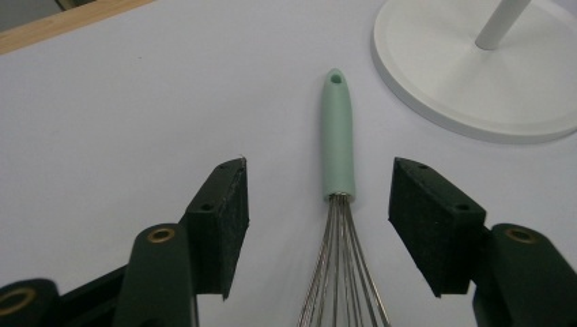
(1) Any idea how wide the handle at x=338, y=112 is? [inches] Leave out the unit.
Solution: 0.8
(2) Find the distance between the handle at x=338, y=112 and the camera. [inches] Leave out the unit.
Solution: 8.7
